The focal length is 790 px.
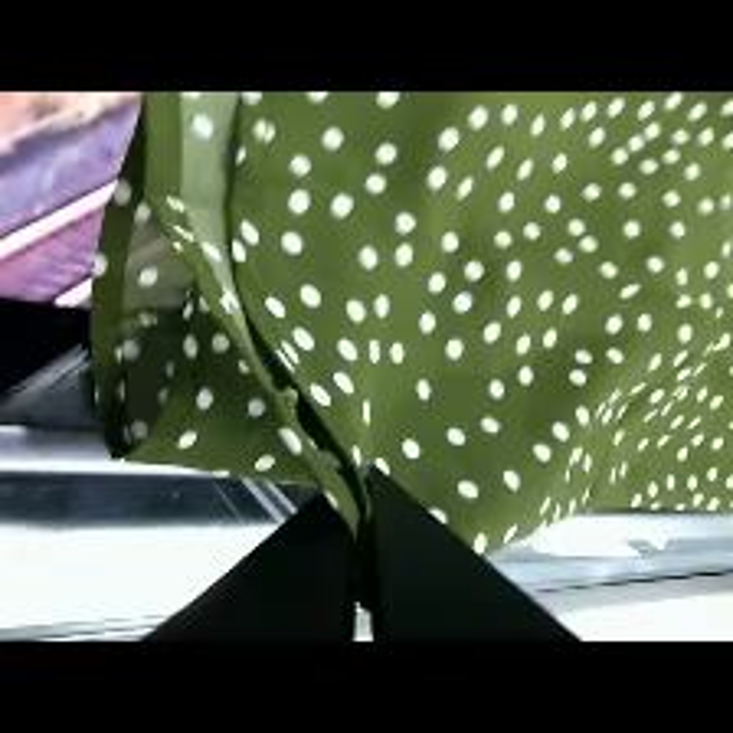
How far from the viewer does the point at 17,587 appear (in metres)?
0.21

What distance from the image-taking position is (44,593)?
8.45 inches
